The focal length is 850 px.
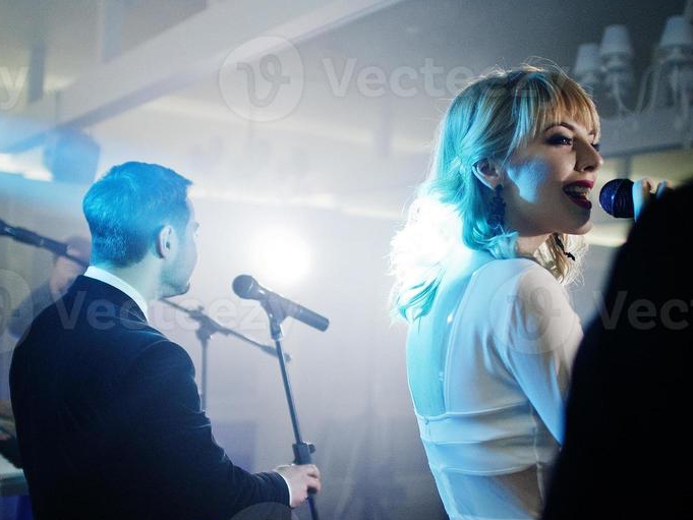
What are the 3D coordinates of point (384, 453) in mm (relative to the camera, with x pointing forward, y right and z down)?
(5944, 268, 1381)

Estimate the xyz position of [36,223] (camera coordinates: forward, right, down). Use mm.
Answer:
(7127, -2598, -295)

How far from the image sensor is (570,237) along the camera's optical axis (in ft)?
5.47

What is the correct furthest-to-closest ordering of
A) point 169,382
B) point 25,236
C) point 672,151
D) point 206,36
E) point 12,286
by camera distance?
1. point 12,286
2. point 672,151
3. point 206,36
4. point 25,236
5. point 169,382

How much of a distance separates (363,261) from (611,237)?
3.66 m

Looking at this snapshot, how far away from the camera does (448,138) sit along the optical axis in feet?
4.84

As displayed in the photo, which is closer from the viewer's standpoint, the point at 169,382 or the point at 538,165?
the point at 538,165

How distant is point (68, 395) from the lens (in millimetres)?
1805

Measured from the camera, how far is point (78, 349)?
1.83 metres

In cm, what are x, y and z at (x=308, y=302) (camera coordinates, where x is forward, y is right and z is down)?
(813, -36, 42)

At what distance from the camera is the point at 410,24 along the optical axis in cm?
513

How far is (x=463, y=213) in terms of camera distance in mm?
1396

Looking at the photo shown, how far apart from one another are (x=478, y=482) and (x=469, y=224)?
1.37 feet

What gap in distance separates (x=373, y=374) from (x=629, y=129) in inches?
133

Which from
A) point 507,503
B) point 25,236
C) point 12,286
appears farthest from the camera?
point 12,286

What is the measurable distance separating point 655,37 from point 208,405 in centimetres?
453

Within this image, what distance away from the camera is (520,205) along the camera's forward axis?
53.4 inches

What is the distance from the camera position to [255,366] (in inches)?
308

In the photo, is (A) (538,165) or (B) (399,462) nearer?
(A) (538,165)

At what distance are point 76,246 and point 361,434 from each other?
266 centimetres

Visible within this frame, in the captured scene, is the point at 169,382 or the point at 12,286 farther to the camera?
the point at 12,286

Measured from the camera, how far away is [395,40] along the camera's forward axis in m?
5.42

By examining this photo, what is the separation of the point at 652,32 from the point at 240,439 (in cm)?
468
